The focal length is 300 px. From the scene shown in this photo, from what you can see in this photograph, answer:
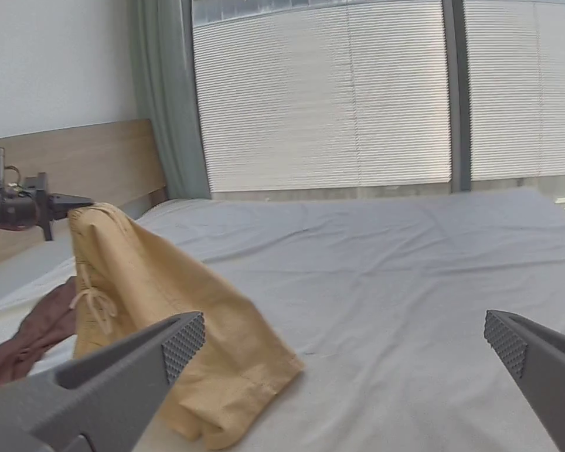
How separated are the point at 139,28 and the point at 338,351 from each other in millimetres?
1774

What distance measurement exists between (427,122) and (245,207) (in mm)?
1015

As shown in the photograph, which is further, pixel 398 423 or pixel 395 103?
pixel 395 103

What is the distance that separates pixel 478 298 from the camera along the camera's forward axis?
605 millimetres

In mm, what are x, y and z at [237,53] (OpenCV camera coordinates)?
(-278, -916, 1486)

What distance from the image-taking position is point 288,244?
41.64 inches

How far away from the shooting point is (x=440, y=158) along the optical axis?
4.571 feet

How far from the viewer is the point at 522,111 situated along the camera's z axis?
42.81 inches

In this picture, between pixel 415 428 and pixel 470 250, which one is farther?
pixel 470 250

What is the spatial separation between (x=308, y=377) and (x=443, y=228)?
28.19 inches

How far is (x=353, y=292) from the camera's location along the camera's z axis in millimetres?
745

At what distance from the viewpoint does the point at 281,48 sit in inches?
55.56

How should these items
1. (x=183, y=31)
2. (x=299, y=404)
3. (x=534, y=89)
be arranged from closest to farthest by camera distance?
(x=299, y=404), (x=534, y=89), (x=183, y=31)

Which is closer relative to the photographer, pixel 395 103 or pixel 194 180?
pixel 395 103

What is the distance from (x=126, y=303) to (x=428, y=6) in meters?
1.660

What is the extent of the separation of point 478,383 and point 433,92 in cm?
134.4

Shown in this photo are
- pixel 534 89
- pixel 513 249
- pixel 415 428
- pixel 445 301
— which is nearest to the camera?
pixel 415 428

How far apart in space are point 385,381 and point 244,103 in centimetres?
147.6

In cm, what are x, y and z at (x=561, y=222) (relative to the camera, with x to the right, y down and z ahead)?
(96.3, 3.6, 79.5)

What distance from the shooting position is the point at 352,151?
4.919 ft

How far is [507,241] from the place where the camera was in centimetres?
78.8

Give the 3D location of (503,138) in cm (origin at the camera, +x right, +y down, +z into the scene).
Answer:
(105.6, -38.9, 116.5)

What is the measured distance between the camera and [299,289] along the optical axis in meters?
0.799
